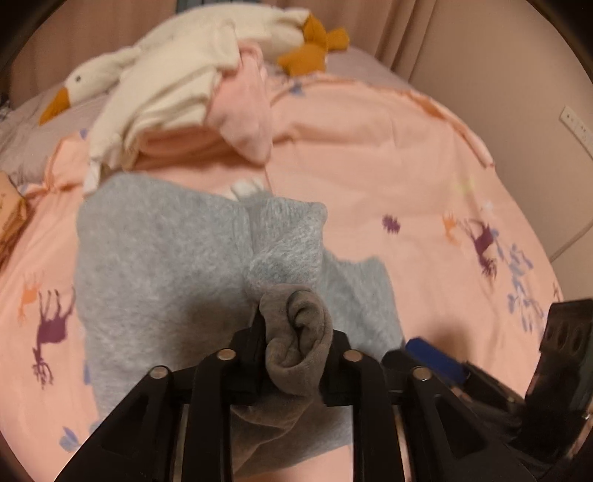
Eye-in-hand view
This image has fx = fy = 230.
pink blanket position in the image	(x=388, y=156)
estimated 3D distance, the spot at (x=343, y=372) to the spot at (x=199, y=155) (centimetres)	30.0
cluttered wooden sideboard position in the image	cluttered wooden sideboard not found
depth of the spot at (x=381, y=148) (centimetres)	34.9
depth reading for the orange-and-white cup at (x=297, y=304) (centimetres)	not in this picture
